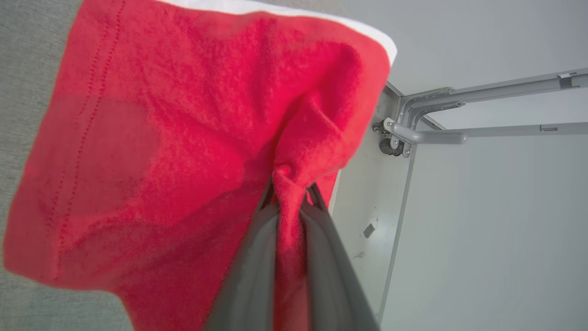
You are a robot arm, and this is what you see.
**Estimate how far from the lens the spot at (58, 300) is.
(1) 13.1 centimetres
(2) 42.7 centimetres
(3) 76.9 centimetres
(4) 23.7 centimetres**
(1) 13.1 centimetres

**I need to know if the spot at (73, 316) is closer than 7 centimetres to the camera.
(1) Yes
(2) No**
(2) No

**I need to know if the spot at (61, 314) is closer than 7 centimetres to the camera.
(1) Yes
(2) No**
(2) No

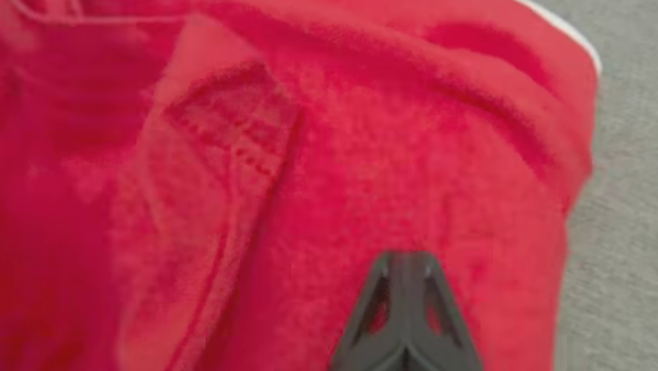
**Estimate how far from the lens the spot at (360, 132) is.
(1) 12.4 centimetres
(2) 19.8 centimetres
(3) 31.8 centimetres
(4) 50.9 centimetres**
(1) 12.4 centimetres

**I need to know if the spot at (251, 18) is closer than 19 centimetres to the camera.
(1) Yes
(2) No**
(1) Yes

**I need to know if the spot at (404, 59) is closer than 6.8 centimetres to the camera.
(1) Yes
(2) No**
(2) No

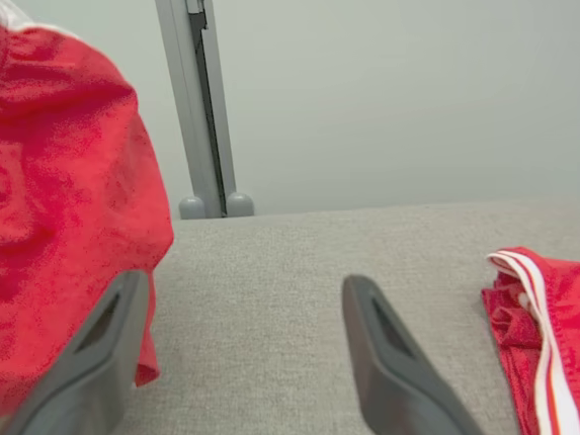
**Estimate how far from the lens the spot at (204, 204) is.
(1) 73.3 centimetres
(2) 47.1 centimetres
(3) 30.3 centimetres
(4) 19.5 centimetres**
(1) 73.3 centimetres

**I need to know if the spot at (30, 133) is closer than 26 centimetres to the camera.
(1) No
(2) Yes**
(2) Yes

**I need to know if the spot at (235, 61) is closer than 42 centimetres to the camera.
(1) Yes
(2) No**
(2) No

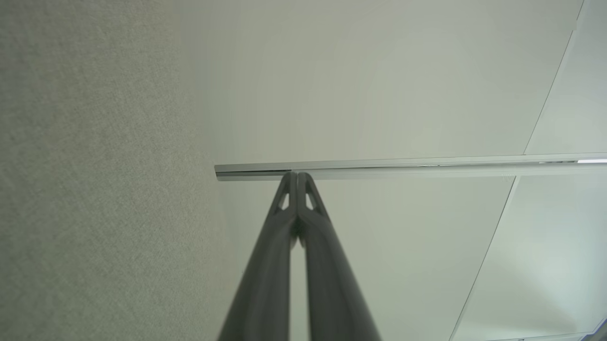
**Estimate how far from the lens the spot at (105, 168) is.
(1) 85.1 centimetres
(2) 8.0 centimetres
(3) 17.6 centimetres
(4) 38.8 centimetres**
(3) 17.6 centimetres

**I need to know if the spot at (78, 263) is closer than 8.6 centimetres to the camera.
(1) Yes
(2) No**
(2) No

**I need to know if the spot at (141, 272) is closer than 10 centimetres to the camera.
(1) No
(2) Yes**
(1) No

